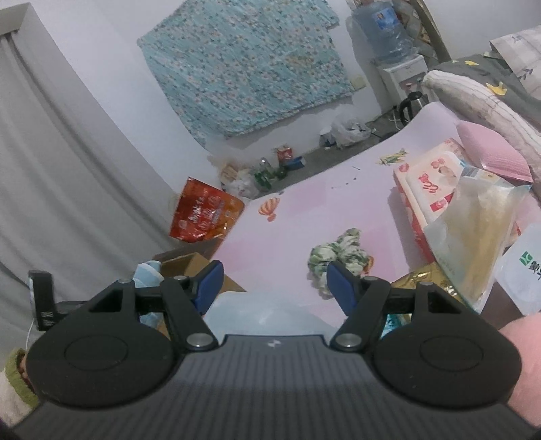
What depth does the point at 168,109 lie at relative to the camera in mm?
1734

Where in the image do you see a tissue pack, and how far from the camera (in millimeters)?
(429, 190), 293 millimeters

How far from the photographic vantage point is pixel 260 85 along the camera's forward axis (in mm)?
1585

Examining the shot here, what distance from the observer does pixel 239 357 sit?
5.1 centimetres

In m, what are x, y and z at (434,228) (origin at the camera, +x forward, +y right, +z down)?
(0.237, 0.177, 0.025)

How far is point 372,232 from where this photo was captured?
383 mm

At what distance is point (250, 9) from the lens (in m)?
1.26

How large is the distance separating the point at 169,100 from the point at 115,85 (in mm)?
474

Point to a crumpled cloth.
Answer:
(338,257)

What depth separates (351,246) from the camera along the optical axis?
0.35 meters

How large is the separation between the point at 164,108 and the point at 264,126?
792 mm

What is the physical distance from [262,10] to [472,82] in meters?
1.43

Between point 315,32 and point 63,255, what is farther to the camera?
point 315,32

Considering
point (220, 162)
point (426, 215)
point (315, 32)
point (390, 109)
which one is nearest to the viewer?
point (426, 215)

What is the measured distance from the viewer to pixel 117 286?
0.08m

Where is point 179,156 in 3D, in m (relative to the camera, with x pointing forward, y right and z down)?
(1.684, -0.669, -0.354)

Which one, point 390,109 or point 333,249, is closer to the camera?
point 333,249

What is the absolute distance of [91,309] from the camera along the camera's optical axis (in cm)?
6.1

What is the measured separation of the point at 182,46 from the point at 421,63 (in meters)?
1.58

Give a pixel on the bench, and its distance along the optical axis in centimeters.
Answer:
(304,217), 52.3 centimeters
